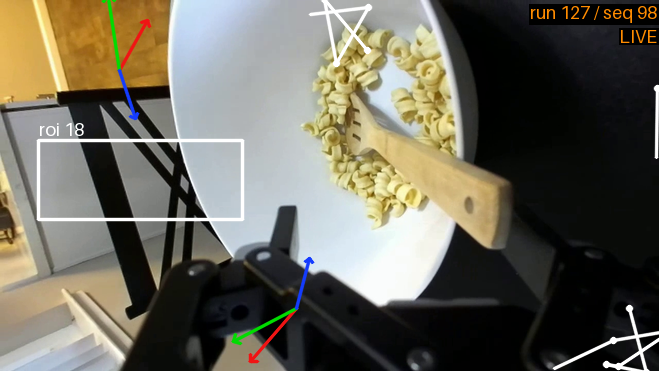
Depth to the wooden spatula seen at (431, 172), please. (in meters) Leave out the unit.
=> 0.19
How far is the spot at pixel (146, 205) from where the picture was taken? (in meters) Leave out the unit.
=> 1.52
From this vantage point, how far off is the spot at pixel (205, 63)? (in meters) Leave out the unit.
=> 0.35
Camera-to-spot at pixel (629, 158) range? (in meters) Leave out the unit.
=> 0.27
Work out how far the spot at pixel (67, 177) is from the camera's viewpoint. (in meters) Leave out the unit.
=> 1.68
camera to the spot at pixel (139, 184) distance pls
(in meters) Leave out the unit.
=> 1.51
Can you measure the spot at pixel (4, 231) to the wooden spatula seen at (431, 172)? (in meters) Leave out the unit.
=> 2.06
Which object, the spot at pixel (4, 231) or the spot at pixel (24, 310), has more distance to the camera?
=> spot at pixel (4, 231)
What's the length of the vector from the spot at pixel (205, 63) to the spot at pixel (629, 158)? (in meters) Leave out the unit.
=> 0.35
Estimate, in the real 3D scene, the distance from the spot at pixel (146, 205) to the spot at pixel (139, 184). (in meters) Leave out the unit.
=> 0.09
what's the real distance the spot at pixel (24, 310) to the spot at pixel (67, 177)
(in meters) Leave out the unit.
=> 0.63
